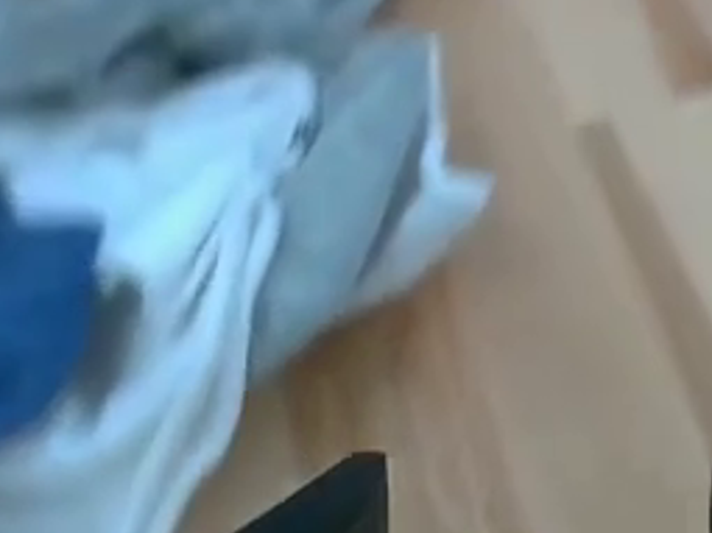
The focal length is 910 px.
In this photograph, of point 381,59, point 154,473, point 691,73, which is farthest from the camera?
point 691,73

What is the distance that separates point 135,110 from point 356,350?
0.272 feet

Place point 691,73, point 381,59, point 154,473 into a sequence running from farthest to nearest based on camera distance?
point 691,73 → point 381,59 → point 154,473

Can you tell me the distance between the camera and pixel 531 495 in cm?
19.1

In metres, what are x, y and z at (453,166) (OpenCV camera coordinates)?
(0.026, -0.026, 0.241)

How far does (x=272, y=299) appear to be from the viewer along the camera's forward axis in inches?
7.27

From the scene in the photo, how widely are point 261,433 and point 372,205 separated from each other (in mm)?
63

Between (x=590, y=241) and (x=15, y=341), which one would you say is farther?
(x=590, y=241)

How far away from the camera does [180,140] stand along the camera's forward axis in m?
0.232

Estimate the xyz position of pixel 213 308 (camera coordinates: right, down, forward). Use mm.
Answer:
(-27, 8, 181)

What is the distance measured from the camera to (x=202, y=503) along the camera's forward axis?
20.9 cm

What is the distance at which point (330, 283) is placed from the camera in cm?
18.8

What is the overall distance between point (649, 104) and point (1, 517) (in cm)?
18.5

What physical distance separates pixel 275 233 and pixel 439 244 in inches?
1.49

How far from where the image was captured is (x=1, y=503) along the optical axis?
20.1 centimetres

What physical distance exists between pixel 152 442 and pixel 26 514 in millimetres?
37

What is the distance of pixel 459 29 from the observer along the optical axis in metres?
0.265

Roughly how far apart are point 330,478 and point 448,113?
6.63 inches

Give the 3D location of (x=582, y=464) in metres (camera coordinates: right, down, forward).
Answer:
(0.050, 0.044, 0.192)

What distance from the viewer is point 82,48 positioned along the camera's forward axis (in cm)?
22.5

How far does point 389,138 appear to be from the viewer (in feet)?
0.641

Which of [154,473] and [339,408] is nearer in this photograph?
[154,473]

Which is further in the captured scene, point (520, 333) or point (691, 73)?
point (691, 73)
